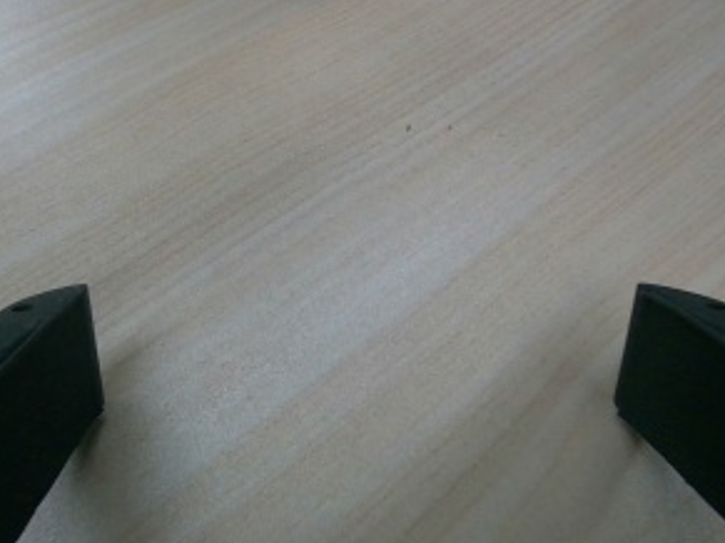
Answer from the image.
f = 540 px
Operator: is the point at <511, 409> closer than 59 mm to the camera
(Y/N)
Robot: N
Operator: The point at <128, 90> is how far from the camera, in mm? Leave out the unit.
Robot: 127
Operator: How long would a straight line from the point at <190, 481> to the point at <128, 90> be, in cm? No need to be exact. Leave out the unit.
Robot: 9
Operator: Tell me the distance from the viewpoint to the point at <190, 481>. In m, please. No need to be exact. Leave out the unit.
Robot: 0.09
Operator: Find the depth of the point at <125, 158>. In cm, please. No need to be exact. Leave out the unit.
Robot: 12
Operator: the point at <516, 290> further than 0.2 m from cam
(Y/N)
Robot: N
